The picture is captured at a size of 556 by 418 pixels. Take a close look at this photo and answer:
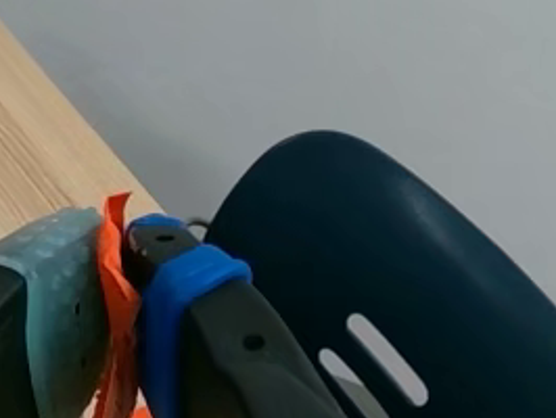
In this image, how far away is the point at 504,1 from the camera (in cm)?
115.3

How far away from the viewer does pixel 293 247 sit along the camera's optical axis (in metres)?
0.83

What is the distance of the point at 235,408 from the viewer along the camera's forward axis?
0.264 ft

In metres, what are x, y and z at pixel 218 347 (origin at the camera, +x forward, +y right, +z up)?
(0.088, -0.007, -0.015)

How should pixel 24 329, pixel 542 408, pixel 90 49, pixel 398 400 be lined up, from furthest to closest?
pixel 90 49 > pixel 398 400 > pixel 542 408 > pixel 24 329

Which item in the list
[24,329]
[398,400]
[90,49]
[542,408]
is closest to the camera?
[24,329]

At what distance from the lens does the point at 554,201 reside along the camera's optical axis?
1336 mm

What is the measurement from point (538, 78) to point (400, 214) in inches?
20.88

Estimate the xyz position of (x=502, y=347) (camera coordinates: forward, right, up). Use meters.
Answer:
(0.748, 0.198, -0.124)

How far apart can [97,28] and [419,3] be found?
0.47 meters

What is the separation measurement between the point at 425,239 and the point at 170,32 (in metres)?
0.59

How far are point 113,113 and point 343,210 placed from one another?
0.60 meters

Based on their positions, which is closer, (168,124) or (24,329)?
(24,329)

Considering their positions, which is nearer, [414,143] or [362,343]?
[362,343]

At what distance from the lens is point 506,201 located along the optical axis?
134.2cm

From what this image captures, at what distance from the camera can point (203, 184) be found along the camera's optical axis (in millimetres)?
1350

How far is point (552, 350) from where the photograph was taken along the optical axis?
732 mm

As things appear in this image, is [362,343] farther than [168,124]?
No

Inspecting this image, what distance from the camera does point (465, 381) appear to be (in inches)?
30.05

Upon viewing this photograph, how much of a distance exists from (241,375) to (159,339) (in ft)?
0.08

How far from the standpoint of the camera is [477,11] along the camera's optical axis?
45.80 inches

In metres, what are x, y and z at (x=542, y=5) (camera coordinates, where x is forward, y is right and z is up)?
(1.154, 0.355, 0.276)

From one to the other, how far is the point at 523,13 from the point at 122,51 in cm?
57.5
